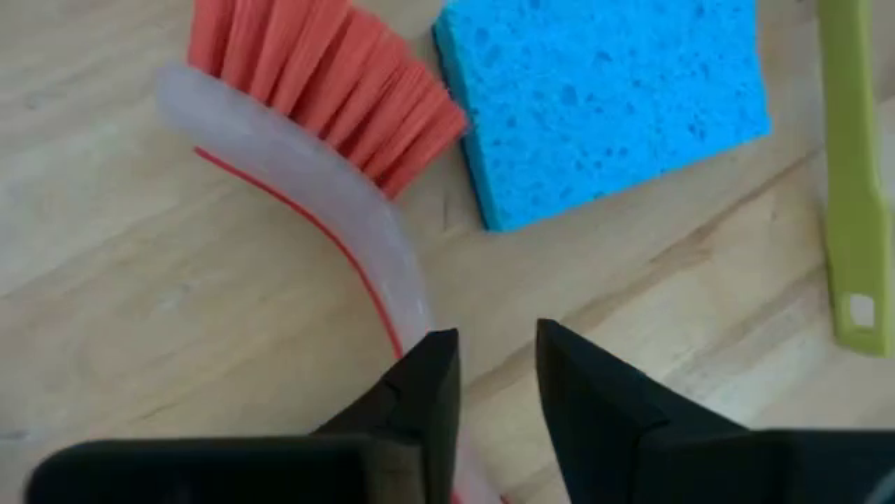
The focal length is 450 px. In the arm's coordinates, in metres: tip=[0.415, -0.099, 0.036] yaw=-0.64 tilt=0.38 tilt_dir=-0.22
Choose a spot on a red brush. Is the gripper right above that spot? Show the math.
Red brush: pixel (302, 133)
Spot straight below the gripper: (442, 295)
Error right in the image ≈ -0.040 m
Error up in the image ≈ 0.047 m
Image right, in the arm's axes = (cos(yaw), sin(yaw)) = (cos(-0.64), sin(-0.64)) = (0.802, -0.597)
Image up, in the arm's axes = (-sin(yaw), cos(yaw)) = (0.597, 0.802)
Move = error right · image right + error up · image up = -0.040 · (0.802, -0.597) + 0.047 · (0.597, 0.802) = (-0.004, 0.062) m
Goal = tip + move = (0.415, -0.099) + (-0.004, 0.062) = (0.411, -0.037) m
Length of the move = √((-0.004)² + 0.062²) = 0.062 m
Lined up (within 0.02 m)? 0.062 ≥ 0.02, so no
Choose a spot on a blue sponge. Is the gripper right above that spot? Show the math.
Blue sponge: pixel (602, 97)
Spot straight below the gripper: (442, 295)
Error right in the image ≈ 0.044 m
Error up in the image ≈ 0.060 m
Image right, in the arm's axes = (cos(yaw), sin(yaw)) = (cos(-0.64), sin(-0.64)) = (0.802, -0.597)
Image up, in the arm's axes = (-sin(yaw), cos(yaw)) = (0.597, 0.802)
Move = error right · image right + error up · image up = 0.044 · (0.802, -0.597) + 0.060 · (0.597, 0.802) = (0.071, 0.022) m
Goal = tip + move = (0.415, -0.099) + (0.071, 0.022) = (0.486, -0.077) m
Length of the move = √(0.071² + 0.022²) = 0.074 m
Lined up (within 0.02 m)? 0.074 ≥ 0.02, so no
